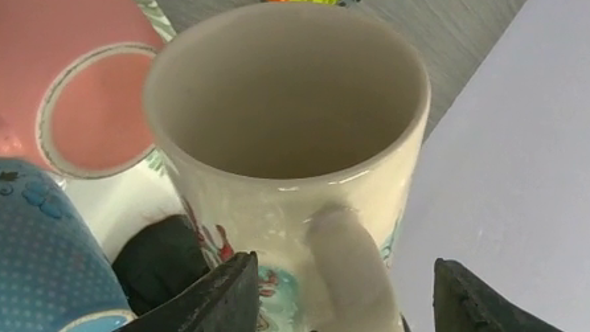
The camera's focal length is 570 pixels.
Q1. Nudging the mug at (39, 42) sideways with fingers on its right side in the camera's view: toward the gripper or away from the gripper?
a) away from the gripper b) toward the gripper
A1. a

Q2. If a left-to-right scan line sweeps across the photo, does it pass the gripper before or after the mug?
a) after b) before
A2. a

